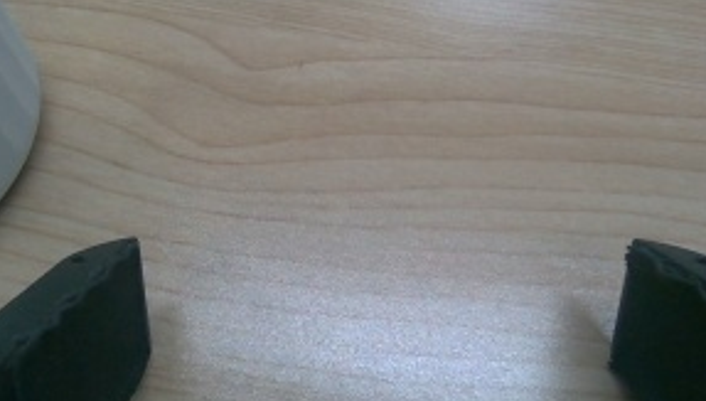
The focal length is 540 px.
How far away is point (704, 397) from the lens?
70mm

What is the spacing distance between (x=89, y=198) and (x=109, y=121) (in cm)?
2.1

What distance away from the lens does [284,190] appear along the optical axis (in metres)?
0.118

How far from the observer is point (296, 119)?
128 mm

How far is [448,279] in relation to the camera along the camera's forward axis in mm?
108

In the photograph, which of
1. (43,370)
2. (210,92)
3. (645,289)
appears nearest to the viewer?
(43,370)

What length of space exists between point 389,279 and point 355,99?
0.047m

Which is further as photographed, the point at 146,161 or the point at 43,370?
the point at 146,161

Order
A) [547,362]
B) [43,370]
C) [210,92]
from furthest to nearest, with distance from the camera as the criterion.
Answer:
[210,92] > [547,362] > [43,370]

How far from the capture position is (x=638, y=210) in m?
0.118

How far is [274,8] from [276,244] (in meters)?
0.071

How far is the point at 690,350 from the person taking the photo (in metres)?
0.072

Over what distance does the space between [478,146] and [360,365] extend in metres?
0.058

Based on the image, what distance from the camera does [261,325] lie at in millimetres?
102

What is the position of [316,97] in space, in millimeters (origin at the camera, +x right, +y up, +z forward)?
(-9, 25, 131)

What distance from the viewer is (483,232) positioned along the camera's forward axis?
0.374 feet

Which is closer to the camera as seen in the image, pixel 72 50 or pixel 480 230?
pixel 480 230

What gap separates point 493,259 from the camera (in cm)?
11.1

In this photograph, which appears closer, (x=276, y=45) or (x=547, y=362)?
(x=547, y=362)

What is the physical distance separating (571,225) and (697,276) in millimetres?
45

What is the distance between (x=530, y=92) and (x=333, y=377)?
0.084 meters

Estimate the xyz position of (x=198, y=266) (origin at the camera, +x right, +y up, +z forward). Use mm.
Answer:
(-32, -14, 108)

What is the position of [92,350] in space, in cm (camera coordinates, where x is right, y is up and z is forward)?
(-3.4, -2.0, 6.8)
